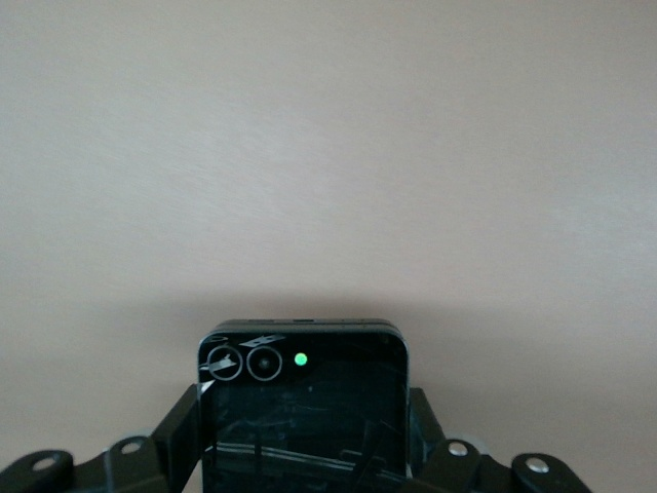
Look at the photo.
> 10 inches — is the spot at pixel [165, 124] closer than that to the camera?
yes
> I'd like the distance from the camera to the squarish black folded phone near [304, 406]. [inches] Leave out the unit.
5.1
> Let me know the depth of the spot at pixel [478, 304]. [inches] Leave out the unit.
9.3
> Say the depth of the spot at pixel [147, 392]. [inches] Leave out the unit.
8.7
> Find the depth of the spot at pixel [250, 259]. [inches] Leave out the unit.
8.8
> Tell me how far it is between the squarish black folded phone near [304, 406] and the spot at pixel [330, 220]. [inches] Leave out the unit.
4.7
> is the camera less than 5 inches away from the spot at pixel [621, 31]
no
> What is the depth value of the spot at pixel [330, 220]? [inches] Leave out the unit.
9.0
